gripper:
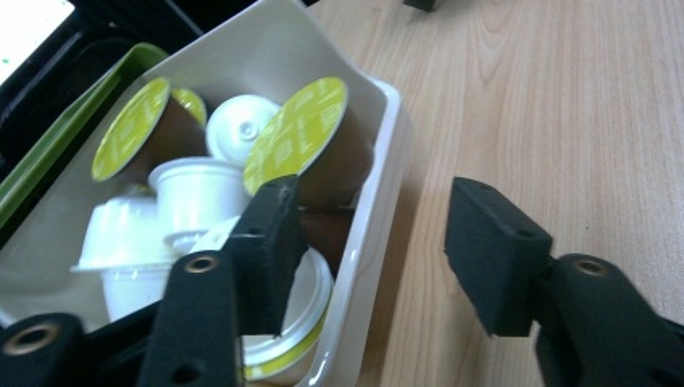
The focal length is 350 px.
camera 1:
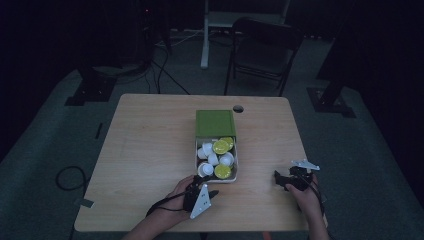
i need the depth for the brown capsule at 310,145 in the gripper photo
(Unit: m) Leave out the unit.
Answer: 0.117
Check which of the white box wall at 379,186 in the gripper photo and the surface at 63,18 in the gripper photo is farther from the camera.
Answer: surface at 63,18 in the gripper photo
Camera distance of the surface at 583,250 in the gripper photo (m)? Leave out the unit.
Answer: 0.131
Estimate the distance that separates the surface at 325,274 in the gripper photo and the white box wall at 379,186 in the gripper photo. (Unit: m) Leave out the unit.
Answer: 0.039
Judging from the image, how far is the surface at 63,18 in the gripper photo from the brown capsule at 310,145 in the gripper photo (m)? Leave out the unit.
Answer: 2.262
